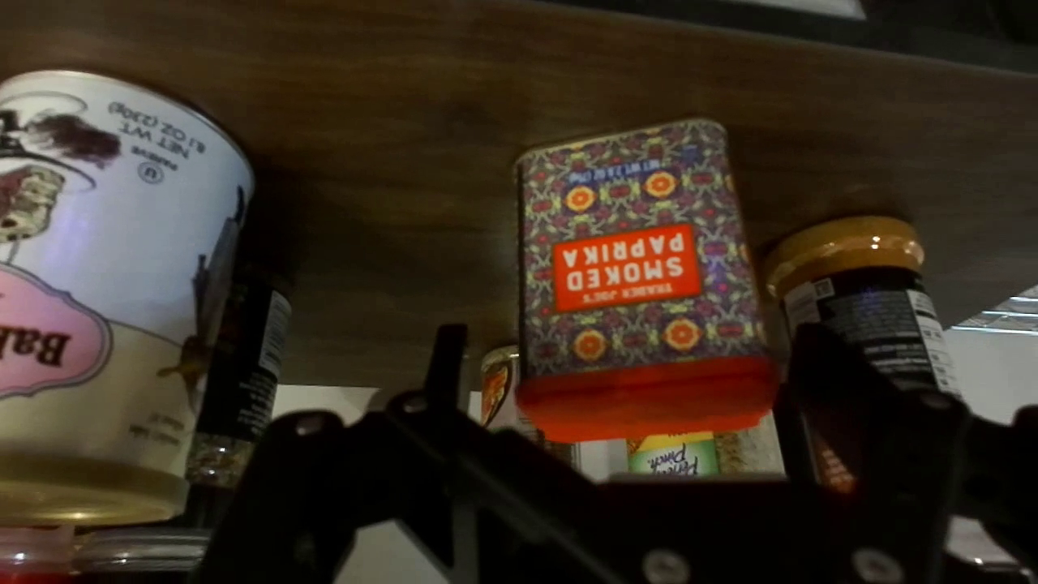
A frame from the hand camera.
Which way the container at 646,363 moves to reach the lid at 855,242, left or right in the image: right.
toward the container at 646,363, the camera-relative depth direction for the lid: closer
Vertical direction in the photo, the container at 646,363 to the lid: up.
